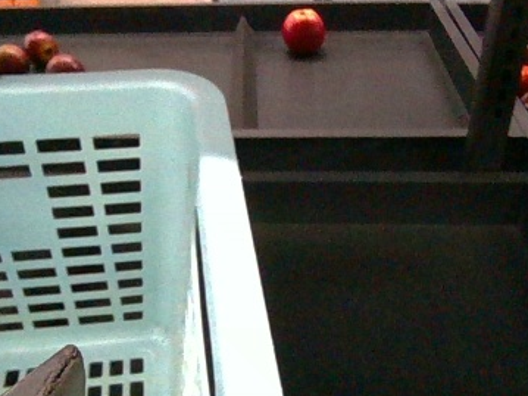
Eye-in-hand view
Question: how far the basket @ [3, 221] from gripper fingers
Measure in inches. Leave out the unit.
Answer: 11.3

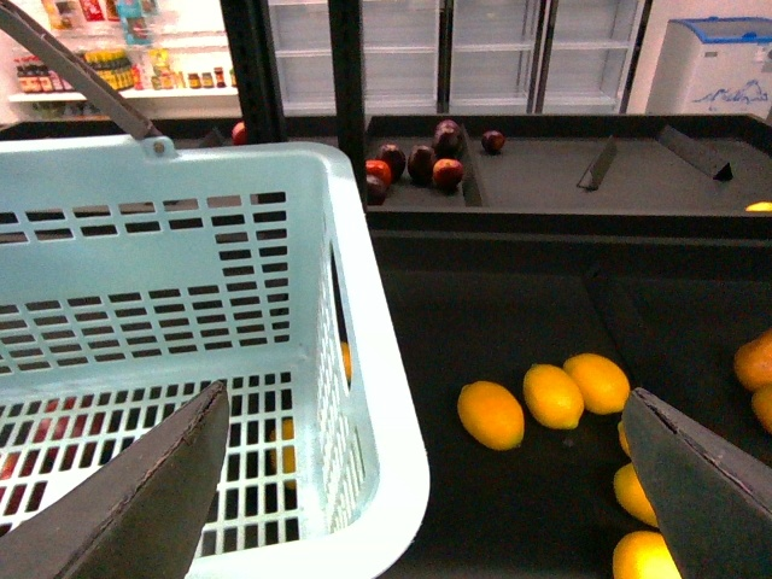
Question: how far the basket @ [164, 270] from gripper fingers
Measure in inches. Leave out the unit.
Answer: 12.5

